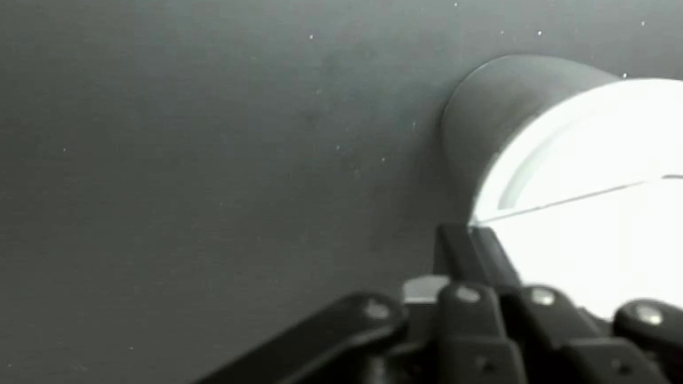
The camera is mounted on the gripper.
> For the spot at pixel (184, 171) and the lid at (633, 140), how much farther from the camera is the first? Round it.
~27 cm
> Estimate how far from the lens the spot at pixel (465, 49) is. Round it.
~40 cm
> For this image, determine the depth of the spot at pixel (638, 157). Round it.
~16 cm
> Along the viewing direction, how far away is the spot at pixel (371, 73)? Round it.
~41 cm
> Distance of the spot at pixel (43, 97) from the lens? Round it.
~43 cm
